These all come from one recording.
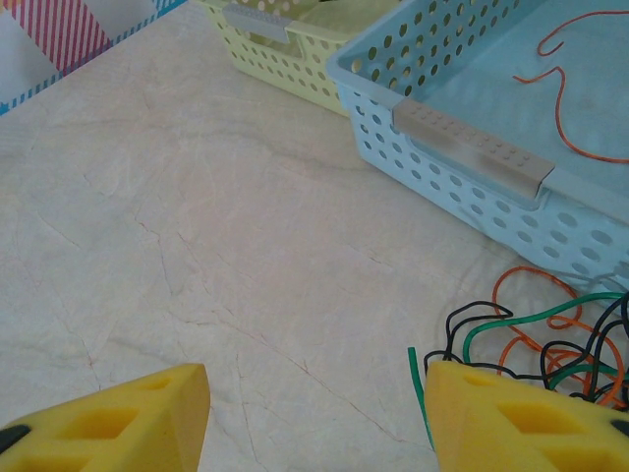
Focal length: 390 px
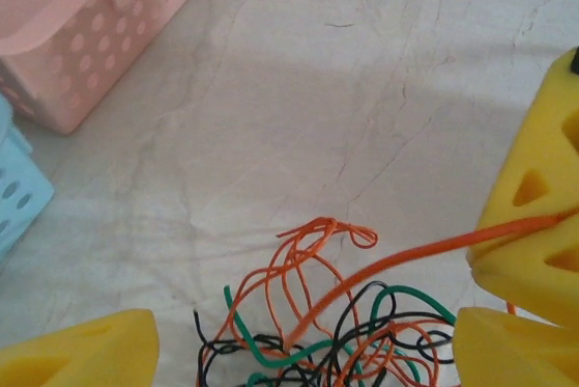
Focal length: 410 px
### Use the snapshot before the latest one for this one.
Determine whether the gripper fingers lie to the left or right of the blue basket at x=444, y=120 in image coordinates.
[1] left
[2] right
1

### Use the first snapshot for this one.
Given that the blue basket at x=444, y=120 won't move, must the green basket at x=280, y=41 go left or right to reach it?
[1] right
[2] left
1

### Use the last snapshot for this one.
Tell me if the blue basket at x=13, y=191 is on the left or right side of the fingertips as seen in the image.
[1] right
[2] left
2

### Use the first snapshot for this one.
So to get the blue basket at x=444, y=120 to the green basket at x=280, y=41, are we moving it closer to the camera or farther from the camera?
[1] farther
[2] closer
1

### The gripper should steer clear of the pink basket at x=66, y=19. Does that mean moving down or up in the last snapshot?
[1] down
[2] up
1

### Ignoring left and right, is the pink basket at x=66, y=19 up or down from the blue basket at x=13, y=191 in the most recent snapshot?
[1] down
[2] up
2

